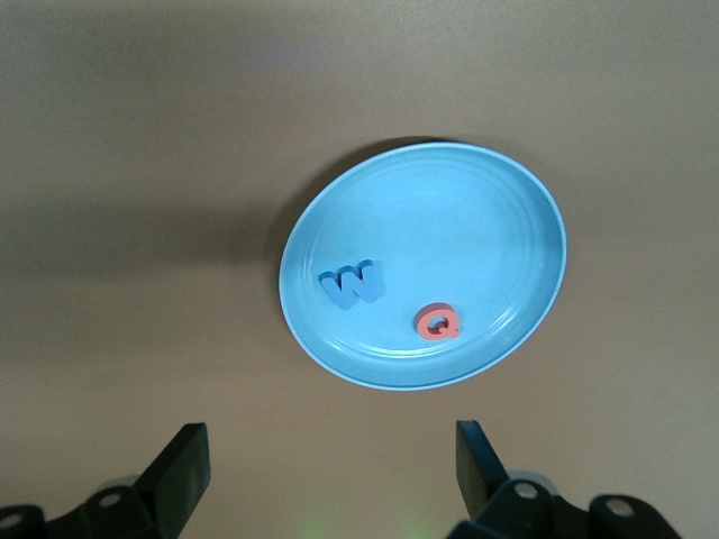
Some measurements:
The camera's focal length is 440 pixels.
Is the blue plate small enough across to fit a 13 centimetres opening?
Nope.
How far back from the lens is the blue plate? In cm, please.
30.0 centimetres.
